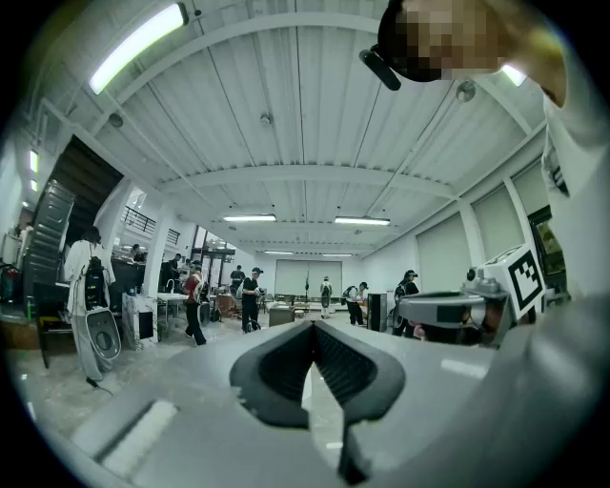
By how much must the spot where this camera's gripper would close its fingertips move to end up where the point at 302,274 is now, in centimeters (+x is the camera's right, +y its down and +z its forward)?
(-22.1, 86.3, 485.0)

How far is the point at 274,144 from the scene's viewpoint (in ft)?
5.05

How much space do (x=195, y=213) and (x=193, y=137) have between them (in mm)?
2345

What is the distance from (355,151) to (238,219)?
251.1 centimetres

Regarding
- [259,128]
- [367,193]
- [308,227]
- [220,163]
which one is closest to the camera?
[259,128]

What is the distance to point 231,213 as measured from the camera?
3248mm

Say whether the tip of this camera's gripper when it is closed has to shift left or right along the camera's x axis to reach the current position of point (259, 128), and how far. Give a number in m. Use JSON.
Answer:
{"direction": "left", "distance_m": 0.562}

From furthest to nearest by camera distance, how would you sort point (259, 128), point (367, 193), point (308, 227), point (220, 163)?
point (308, 227) > point (367, 193) > point (220, 163) > point (259, 128)

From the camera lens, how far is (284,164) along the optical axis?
6.153 feet

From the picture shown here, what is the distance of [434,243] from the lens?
2609mm

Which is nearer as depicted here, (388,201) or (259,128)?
(259,128)

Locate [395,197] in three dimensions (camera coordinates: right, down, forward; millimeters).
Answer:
(1625, -947, 2389)

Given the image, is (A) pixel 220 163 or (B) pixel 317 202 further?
(B) pixel 317 202

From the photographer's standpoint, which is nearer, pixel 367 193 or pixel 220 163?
pixel 220 163

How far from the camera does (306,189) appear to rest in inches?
95.37

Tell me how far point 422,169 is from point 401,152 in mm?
503

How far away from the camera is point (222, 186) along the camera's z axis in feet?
7.42

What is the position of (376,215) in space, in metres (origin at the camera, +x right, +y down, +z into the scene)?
(1.586, -0.747, 3.116)

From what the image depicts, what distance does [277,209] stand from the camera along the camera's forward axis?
3.11 meters

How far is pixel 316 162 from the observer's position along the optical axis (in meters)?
1.84

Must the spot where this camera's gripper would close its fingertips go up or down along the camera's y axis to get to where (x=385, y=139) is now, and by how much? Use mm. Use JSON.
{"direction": "up", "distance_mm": 1352}

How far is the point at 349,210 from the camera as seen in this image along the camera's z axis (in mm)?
3023

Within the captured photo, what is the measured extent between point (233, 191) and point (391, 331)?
15.898 ft

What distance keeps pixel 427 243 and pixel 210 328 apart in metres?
5.66

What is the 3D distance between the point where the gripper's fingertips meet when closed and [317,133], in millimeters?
1885

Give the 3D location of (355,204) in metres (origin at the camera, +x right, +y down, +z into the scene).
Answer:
(0.951, -0.895, 2.806)

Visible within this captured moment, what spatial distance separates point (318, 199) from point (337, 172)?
90.0cm
